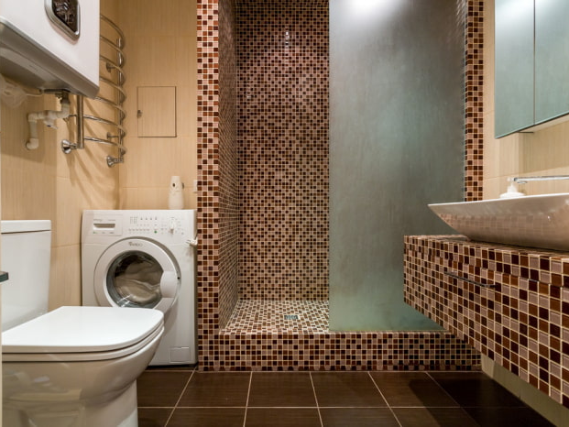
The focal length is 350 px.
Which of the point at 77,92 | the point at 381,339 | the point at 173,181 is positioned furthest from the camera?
the point at 173,181

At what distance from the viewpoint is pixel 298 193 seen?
2869mm

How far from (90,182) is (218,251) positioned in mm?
936

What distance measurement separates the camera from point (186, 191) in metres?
2.57

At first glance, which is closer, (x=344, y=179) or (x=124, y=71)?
(x=344, y=179)

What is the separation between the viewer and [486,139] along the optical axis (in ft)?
6.51

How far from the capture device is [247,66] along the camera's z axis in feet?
9.27

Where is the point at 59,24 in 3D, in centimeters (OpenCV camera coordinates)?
(-82, -69, 125)

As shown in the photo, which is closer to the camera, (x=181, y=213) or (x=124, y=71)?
(x=181, y=213)

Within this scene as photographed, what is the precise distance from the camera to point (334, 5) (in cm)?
195

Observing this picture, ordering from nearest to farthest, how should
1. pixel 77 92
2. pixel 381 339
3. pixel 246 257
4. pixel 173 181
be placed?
pixel 77 92
pixel 381 339
pixel 173 181
pixel 246 257

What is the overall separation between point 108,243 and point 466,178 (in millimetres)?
2109

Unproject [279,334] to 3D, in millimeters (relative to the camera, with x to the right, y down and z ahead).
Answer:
(-32, 701, 1997)

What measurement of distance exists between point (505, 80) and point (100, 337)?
2094 millimetres

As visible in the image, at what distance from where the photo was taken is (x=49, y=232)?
5.19ft

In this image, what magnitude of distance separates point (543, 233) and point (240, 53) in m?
2.55

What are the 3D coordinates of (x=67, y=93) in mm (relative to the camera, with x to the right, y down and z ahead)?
(-956, -526, 1511)

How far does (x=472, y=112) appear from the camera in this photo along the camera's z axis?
2002 millimetres

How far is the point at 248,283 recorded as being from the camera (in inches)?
113

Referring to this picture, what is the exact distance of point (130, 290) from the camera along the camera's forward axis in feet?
6.87

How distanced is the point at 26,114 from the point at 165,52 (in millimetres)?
1224

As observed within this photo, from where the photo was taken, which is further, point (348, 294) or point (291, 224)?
point (291, 224)

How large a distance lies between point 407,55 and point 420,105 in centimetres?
29
